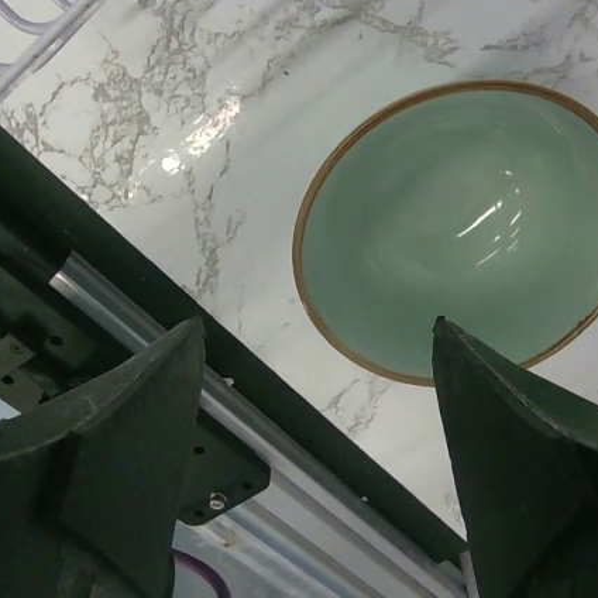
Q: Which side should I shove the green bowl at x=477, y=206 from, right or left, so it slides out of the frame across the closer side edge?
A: left
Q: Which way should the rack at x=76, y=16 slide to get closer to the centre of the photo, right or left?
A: right
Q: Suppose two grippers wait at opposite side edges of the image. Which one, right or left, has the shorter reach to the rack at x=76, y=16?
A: left
